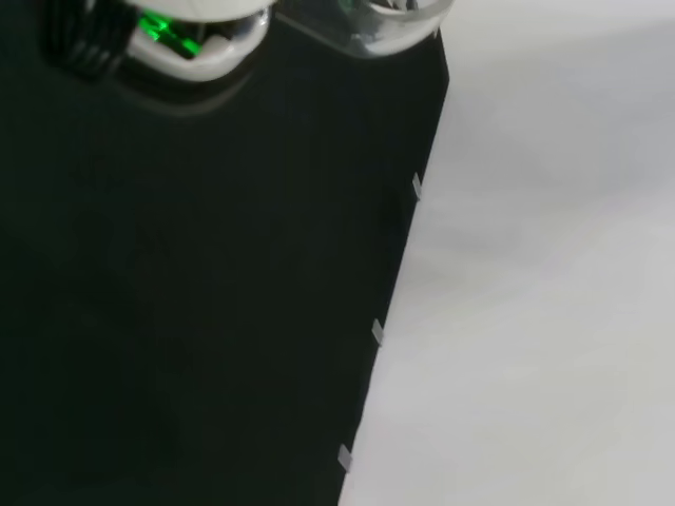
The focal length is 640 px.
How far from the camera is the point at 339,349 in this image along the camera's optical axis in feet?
2.39

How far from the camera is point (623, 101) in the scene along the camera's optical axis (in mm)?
916

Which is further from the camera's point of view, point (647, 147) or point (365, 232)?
point (647, 147)

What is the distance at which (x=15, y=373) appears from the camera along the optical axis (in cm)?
33.8

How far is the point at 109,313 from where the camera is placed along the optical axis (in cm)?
39.7

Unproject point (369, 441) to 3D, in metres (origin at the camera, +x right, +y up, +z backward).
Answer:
(0.035, -0.227, -0.782)

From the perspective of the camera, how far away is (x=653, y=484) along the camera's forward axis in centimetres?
64.1

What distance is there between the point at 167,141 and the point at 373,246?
1.359 ft

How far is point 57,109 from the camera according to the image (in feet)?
1.16

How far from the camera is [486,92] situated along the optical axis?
3.405ft

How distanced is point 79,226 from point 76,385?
0.09 meters

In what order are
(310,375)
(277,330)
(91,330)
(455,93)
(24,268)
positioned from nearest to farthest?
(24,268), (91,330), (277,330), (310,375), (455,93)

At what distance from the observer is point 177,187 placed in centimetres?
45.1

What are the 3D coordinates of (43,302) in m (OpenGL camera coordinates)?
(-0.161, -0.026, -0.352)

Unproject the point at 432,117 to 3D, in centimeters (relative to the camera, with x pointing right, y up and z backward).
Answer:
(14.7, 21.8, -102.9)

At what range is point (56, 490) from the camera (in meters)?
0.37

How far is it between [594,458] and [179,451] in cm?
43.6

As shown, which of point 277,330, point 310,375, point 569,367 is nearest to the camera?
point 277,330

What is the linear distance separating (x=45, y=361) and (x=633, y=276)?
2.151 feet

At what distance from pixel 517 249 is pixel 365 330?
0.761 feet

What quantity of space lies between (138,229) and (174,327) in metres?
0.08

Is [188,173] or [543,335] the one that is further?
[543,335]

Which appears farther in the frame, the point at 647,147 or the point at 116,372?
the point at 647,147
